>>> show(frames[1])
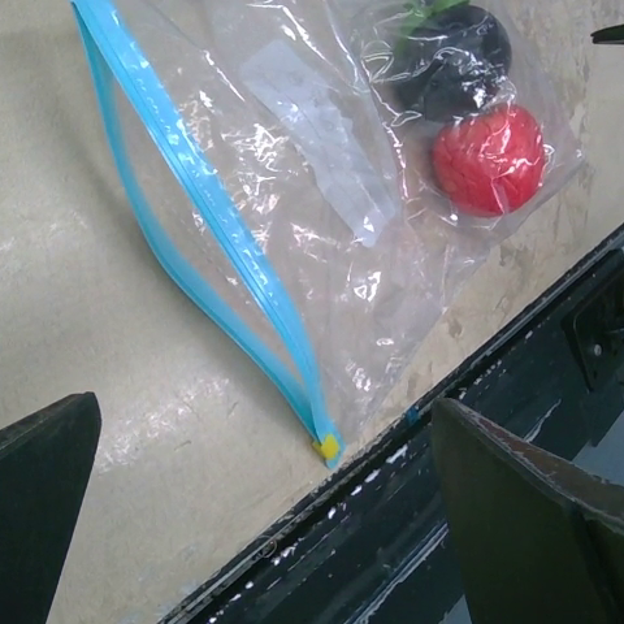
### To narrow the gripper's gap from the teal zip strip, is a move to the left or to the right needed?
left

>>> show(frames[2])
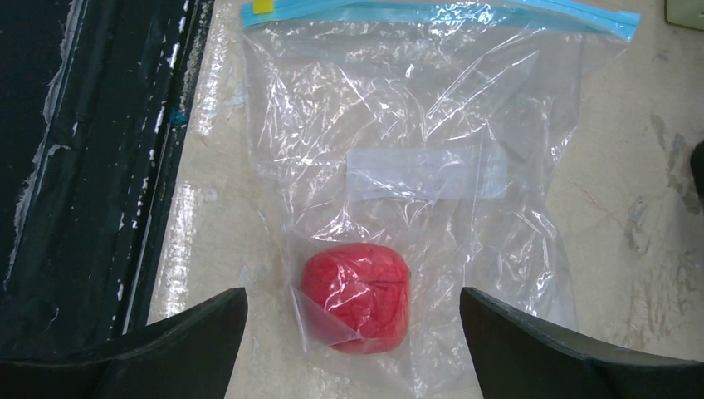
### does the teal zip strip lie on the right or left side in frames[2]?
right

